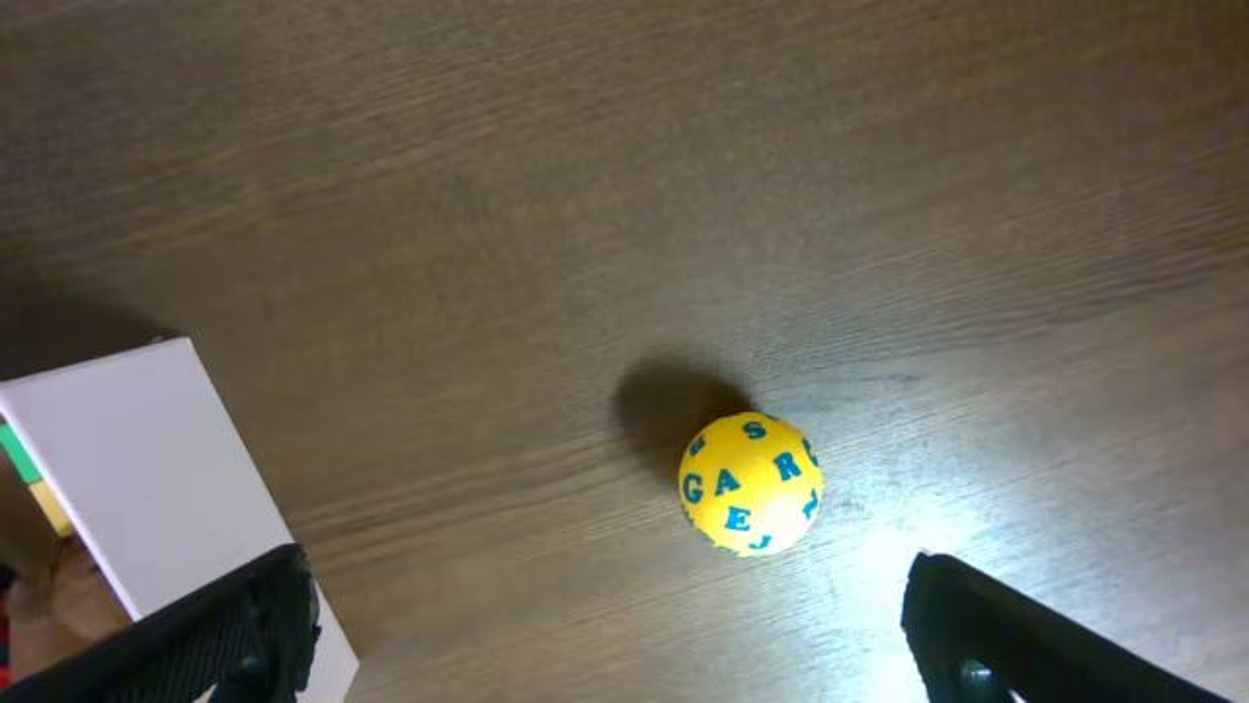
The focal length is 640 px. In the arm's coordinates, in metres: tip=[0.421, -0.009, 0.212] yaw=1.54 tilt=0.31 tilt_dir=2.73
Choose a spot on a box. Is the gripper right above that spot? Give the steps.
Box: pixel (135, 459)
Where the gripper would land: (568, 358)
Offset right in the image ≈ -0.161 m
Offset up in the image ≈ -0.025 m
Image right, in the arm's axes = (cos(yaw), sin(yaw)) = (cos(1.54), sin(1.54)) = (0.031, 1.000)
Image up, in the arm's axes = (-sin(yaw), cos(yaw)) = (-1.000, 0.031)
Move = offset right × image right + offset up × image up = -0.161 × (0.031, 1.000) + (-0.025) × (-1.000, 0.031) = (0.020, -0.162) m
Target = tip + move = (0.421, -0.009) + (0.020, -0.162) = (0.441, -0.171) m
Distance to move = √(0.020² + (-0.162)²) = 0.163 m
Lined up (within 0.02 m)? 0.163 ≥ 0.02, so no
